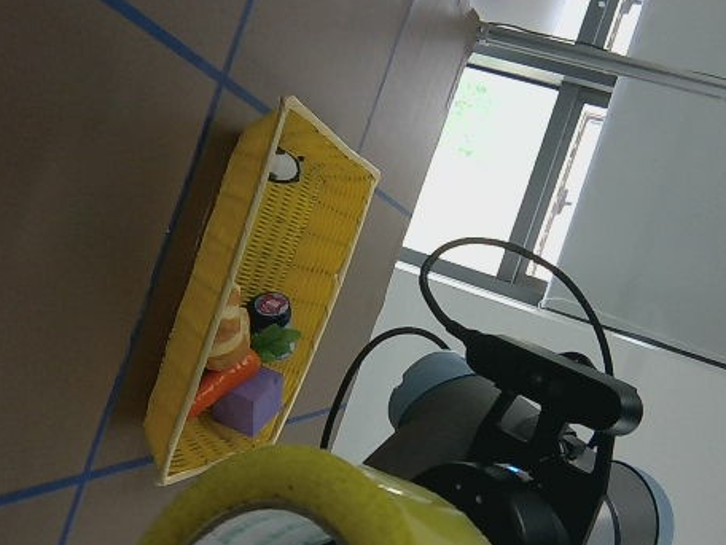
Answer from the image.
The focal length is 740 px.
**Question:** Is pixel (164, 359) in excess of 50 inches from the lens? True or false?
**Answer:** false

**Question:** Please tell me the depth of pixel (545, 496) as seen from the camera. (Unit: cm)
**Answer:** 35.5

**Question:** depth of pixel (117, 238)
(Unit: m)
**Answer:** 0.633

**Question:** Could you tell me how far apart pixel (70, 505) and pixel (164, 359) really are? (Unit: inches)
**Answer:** 6.2

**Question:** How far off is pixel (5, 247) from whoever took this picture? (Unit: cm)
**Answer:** 52.4

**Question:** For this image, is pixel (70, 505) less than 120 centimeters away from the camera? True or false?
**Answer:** true

